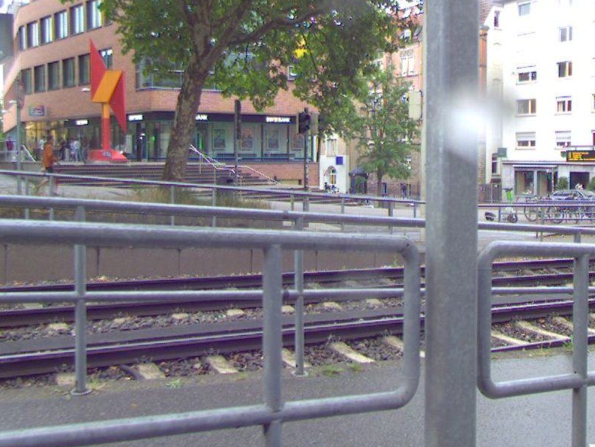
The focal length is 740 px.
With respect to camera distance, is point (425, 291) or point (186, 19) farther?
point (186, 19)

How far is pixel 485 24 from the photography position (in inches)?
81.8

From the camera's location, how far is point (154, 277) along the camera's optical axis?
394 inches

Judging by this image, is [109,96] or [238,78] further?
[109,96]

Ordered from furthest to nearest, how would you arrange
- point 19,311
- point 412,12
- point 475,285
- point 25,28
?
point 25,28
point 475,285
point 19,311
point 412,12

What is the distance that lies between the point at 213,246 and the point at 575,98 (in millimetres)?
53354

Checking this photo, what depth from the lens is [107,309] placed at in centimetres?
829

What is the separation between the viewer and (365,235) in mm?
2070

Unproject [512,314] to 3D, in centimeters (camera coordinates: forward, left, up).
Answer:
(884, -260, -105)

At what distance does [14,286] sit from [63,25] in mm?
45164

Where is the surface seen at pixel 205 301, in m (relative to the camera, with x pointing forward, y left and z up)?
(8.79, 1.07, -0.87)

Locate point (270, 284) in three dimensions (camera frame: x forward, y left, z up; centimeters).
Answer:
(1060, 37, -82)

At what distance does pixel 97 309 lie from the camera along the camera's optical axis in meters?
8.25

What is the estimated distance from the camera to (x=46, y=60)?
5387cm

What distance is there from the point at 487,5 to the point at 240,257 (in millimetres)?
9838

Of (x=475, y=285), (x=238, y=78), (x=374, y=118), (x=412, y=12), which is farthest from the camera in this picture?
(x=374, y=118)

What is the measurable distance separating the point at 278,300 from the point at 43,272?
11.3 ft

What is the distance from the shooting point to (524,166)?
67032 millimetres

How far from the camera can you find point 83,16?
48.4 m

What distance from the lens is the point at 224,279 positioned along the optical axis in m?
10.5

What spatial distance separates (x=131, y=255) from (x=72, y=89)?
42.0 m

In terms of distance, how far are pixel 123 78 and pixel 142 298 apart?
1483 inches

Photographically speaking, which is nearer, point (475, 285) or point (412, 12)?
point (412, 12)
